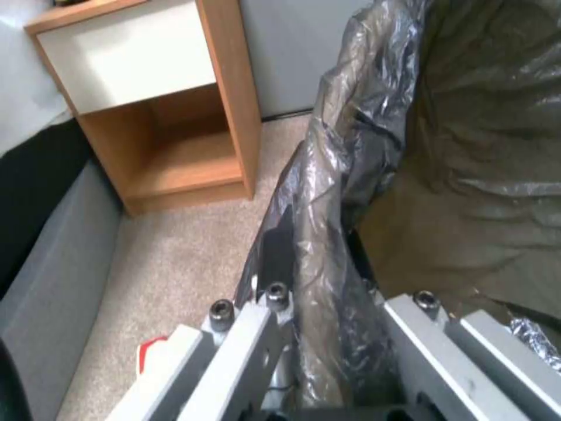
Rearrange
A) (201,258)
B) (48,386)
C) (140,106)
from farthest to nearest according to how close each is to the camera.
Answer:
(140,106) > (201,258) > (48,386)

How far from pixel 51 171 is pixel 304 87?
0.731 meters

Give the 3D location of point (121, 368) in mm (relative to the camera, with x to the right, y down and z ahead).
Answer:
(-319, 234, 573)

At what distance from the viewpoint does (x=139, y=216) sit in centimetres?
85.3

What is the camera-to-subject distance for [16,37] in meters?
0.545

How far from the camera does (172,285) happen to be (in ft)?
2.222

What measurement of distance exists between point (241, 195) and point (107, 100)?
0.372m

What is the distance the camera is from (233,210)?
79.8 cm

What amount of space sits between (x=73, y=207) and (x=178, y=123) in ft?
1.656

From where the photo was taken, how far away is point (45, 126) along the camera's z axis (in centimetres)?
59.0

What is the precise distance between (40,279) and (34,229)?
0.081 meters

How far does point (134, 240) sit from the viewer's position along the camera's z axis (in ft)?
2.595

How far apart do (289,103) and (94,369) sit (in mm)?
806

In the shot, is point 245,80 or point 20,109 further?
point 245,80

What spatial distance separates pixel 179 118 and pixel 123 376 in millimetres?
719

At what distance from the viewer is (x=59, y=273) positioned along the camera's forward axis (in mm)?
569

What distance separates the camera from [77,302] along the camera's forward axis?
0.598 meters

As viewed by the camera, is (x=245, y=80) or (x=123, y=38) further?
(x=245, y=80)

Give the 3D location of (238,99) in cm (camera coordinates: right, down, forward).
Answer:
(-10.6, -22.1, 73.9)

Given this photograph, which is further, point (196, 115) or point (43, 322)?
point (196, 115)

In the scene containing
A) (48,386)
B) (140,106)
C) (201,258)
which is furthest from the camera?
(140,106)

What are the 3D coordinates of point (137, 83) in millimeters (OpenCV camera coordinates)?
(-312, -214, 623)

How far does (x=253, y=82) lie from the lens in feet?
3.113
